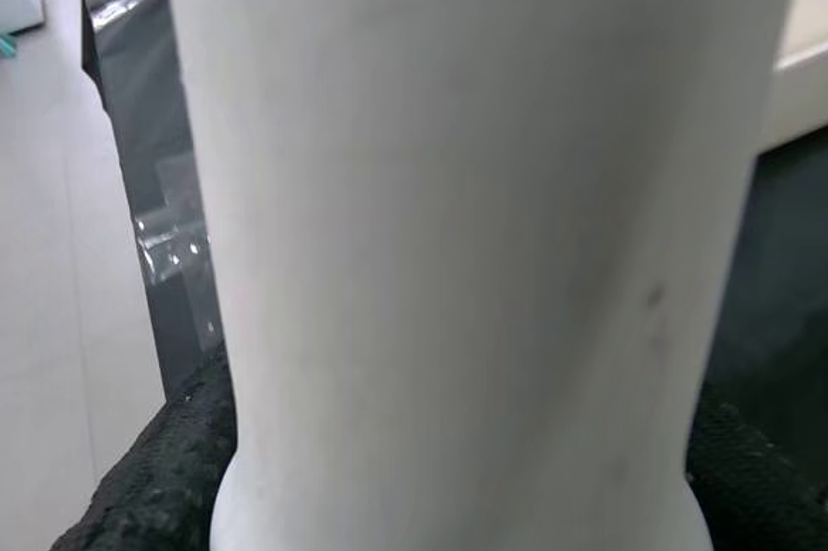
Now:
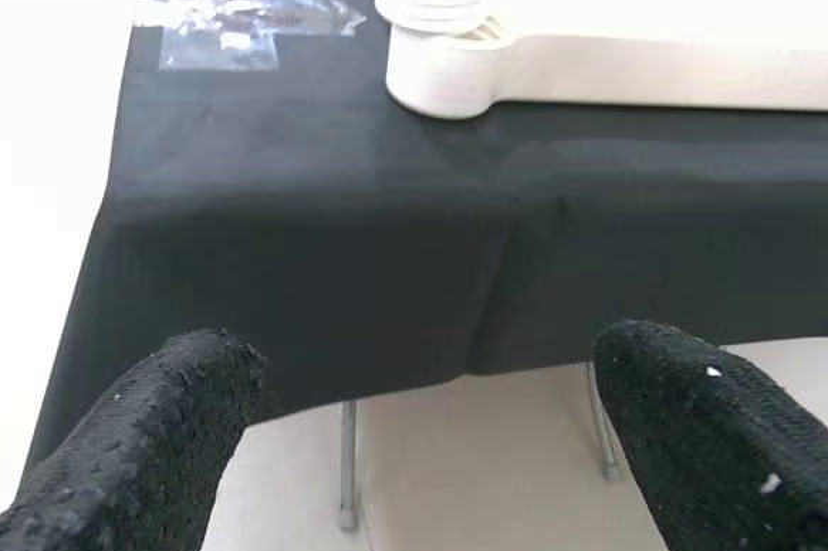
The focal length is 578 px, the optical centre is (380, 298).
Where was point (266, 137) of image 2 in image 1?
hidden
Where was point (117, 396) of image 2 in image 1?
on the gripper
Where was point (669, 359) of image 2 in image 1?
on the gripper
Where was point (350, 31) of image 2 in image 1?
hidden
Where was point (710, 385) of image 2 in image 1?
on the gripper
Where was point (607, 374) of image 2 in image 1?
on the gripper
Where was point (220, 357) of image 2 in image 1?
on the gripper
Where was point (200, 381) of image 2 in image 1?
on the gripper
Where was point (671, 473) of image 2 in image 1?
on the gripper
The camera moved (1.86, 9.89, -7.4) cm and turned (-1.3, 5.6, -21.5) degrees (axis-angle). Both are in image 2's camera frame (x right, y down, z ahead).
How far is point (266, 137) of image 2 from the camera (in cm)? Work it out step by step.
Match in image 1: hidden, so can't triangulate
Estimated depth ~ 24.6 cm
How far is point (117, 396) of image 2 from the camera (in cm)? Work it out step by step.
Match in image 1: it moves with the camera, so can't triangulate
Estimated depth ~ 7.2 cm
